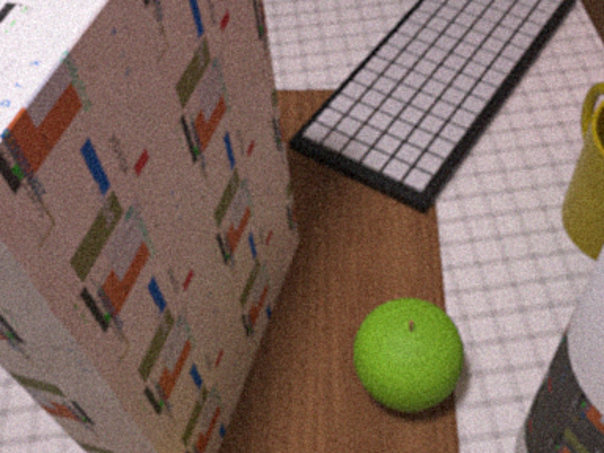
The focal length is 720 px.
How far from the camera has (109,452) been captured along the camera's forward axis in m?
0.39

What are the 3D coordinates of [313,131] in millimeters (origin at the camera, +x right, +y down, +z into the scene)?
(10, -79, 587)

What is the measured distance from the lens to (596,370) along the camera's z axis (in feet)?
0.93

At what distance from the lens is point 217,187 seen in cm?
36.1

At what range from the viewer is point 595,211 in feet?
1.58

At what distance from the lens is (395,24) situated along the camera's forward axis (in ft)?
2.18

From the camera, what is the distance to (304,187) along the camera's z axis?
575 mm

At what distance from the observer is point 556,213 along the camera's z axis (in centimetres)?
54.2

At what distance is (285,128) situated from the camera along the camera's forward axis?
0.61 meters

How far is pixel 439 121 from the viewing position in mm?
582

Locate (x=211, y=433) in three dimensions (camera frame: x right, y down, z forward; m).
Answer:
(-0.054, 0.123, 0.437)

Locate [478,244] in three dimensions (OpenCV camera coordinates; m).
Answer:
(0.133, 0.013, 0.531)
